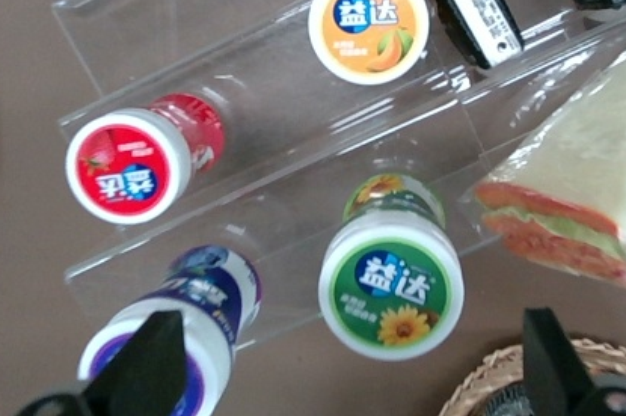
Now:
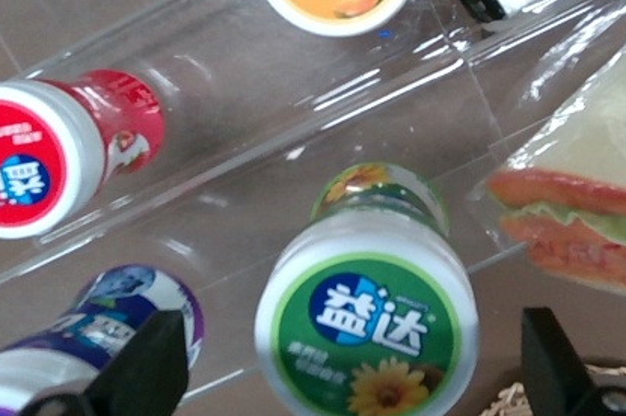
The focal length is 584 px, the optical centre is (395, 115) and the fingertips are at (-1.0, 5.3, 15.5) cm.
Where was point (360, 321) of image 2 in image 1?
[387, 281]
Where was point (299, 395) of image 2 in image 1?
[346, 329]
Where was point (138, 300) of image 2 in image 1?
[219, 271]
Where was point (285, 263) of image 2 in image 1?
[338, 244]
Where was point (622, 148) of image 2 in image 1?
[561, 173]
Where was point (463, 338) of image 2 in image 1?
[453, 295]
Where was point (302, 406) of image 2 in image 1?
[348, 336]
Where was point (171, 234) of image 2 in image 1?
[236, 223]
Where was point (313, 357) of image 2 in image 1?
[356, 304]
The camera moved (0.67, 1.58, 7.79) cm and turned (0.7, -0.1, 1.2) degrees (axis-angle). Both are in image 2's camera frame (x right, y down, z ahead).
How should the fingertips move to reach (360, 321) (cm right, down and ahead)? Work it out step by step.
Same point in image 1: (387, 281)
Lens distortion: small
Without the rotation = (387, 281) rotated by (-0.7, 0.1, -1.2) degrees = (392, 289)
Parallax in x = 392 − 360 = 32 px
Pixels from centre = 392 − 395 = -3 px
Depth = (focal length × move right − pixels from centre × move ahead) ÷ parallax = (584 × 0.67 − (-3) × 7.79) ÷ 32 = (391.28 − (-23.37)) ÷ 32 = 414.65 ÷ 32 = 13.0 cm
Right of the camera = (x − centre x) × depth ÷ focal length = (360 − 395) × 13.0 ÷ 584 = -0.8 cm
Down from the camera = (y − centre y) × depth ÷ focal length = (321 − 115) × 13.0 ÷ 584 = 4.6 cm
From the fingertips = (right, down, depth) − fingertips = (-0.8, 4.6, 13.0) − (-1.0, 5.3, 15.5) = (0.2, -0.7, -2.5) cm
Is that point where the fingertips would close? maybe
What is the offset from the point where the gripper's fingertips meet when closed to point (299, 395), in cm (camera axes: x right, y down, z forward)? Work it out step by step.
Same point in image 1: (346, 329)
Lens distortion: small
Without the rotation = (346, 329) rotated by (-0.7, 0.1, -1.2) degrees = (351, 338)
Parallax in y = 338 − 395 = -57 px
Pixels from centre = 338 − 115 = 223 px
Depth = (focal length × move down − pixels from centre × move ahead) ÷ parallax = (584 × 1.58 − 223 × 7.79) ÷ (-57) = (922.72 − 1737.17) ÷ (-57) = -814.45 ÷ (-57) = 14.3 cm
Right of the camera = (x − centre x) × depth ÷ focal length = (299 − 395) × 14.3 ÷ 584 = -2.4 cm
Down from the camera = (y − centre y) × depth ÷ focal length = (395 − 115) × 14.3 ÷ 584 = 6.9 cm
From the fingertips = (right, down, depth) − fingertips = (-2.4, 6.9, 14.3) − (-1.0, 5.3, 15.5) = (-1.4, 1.6, -1.2) cm
Is that point where the fingertips would close? maybe
